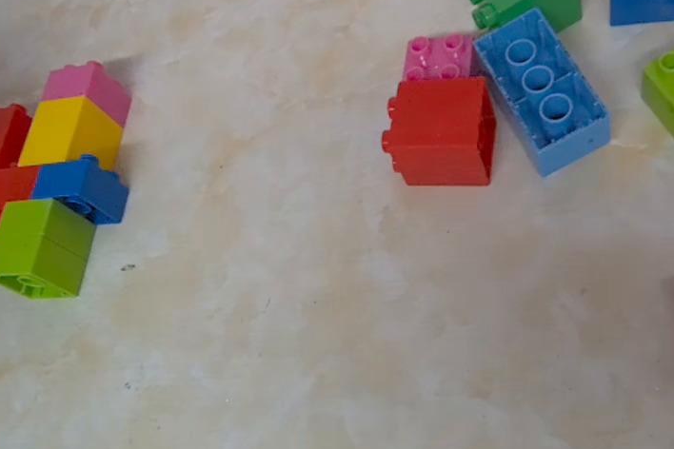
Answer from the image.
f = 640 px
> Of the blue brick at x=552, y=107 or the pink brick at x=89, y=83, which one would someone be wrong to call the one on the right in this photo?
the pink brick
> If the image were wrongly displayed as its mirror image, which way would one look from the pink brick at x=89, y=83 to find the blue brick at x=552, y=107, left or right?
left
